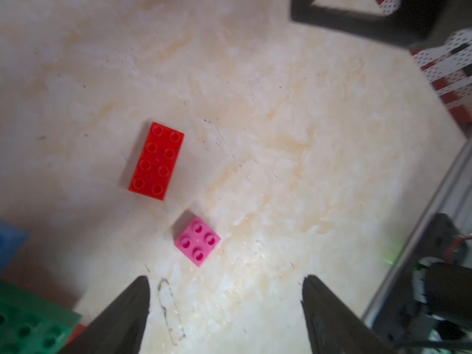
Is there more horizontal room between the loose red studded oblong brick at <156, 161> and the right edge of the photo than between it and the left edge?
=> yes
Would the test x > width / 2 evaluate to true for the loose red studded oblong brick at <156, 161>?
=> no
